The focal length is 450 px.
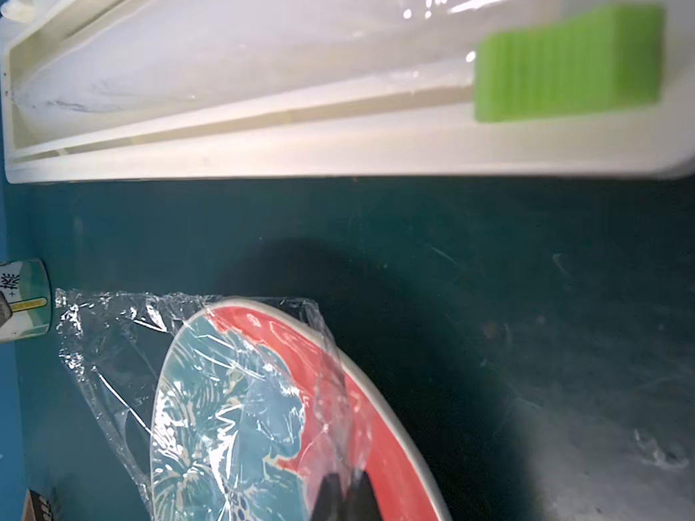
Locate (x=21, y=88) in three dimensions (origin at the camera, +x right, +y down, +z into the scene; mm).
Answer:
(-184, -90, 247)

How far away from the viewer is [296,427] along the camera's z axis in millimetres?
193

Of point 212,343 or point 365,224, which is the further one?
point 212,343

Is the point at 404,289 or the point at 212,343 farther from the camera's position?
the point at 212,343

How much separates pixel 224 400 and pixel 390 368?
0.090 meters

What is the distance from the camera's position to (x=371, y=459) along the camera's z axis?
0.492 ft

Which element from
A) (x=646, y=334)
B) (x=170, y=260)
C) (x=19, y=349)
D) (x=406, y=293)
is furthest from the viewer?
(x=19, y=349)

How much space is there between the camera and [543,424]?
0.478 feet

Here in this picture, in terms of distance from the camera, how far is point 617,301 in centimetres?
13.0

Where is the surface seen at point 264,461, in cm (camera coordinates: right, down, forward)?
(-3.9, 8.7, 20.8)

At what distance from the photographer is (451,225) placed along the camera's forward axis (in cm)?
16.2

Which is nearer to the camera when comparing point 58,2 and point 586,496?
point 586,496

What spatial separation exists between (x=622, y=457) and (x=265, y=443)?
14.2 cm

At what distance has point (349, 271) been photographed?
19.5 centimetres

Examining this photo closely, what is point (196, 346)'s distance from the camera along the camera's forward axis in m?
0.226

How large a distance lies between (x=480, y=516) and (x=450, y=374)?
0.047 m

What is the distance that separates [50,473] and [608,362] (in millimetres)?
640

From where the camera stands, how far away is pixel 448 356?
0.546 feet

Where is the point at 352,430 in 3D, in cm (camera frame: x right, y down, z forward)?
(0.2, 5.5, 15.5)

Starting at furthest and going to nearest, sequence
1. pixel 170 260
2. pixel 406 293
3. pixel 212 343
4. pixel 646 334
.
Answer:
pixel 170 260 > pixel 212 343 > pixel 406 293 > pixel 646 334

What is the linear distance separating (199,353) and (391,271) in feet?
0.363

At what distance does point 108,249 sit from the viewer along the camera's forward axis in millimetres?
367

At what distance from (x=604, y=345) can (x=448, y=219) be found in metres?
0.061
